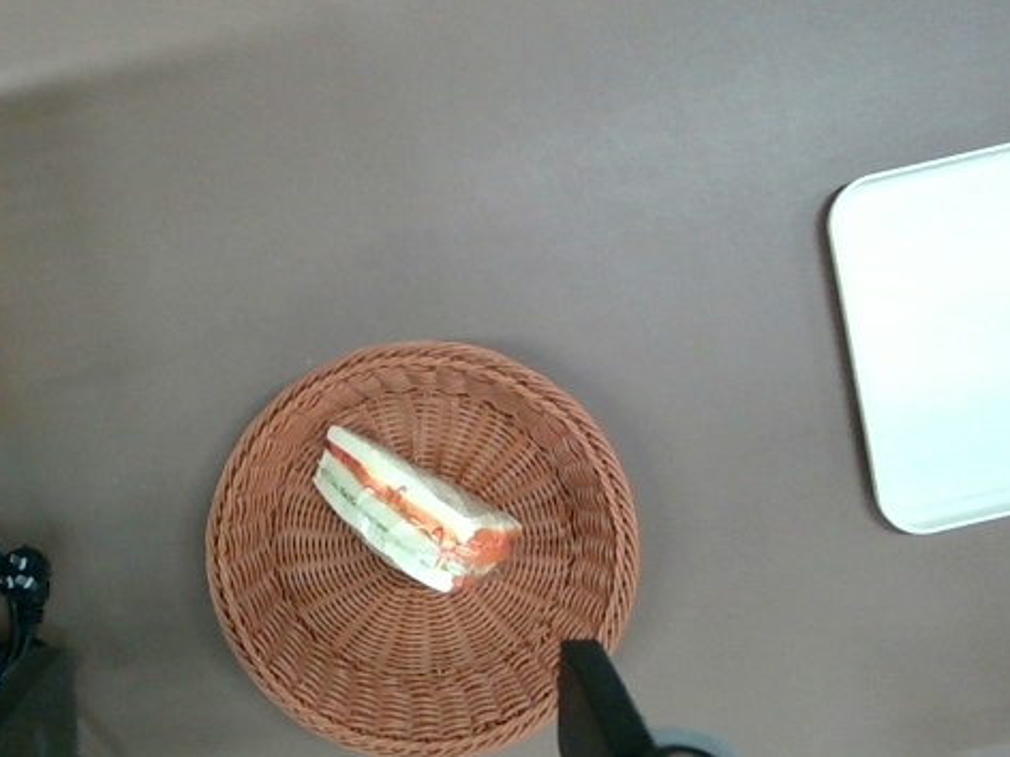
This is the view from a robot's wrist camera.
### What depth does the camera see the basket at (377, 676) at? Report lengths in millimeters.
Roughly 612 mm from the viewpoint.

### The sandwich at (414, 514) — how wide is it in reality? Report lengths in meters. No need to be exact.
0.06 m, roughly.

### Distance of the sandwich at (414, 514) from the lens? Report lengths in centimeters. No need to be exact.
It's roughly 51 cm from the lens.

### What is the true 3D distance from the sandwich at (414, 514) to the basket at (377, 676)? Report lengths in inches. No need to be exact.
7 in

